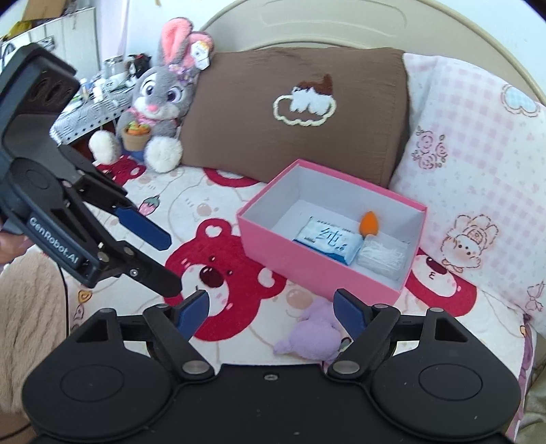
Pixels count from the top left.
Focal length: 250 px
Given the cluttered table near 102,89 and the open pink box near 307,270, return the one closer to the camera.
the open pink box

Given the blue-white tissue pack near 328,237 and the pink checked pillow near 478,164, return the one closer to the camera.
the pink checked pillow

Given the brown pillow near 290,113 and the spot at pixel 434,118, return the one closer to the camera.
the spot at pixel 434,118

Given the purple plush toy near 311,336 and the grey rabbit plush near 160,99, return the one closer to the camera.
the purple plush toy

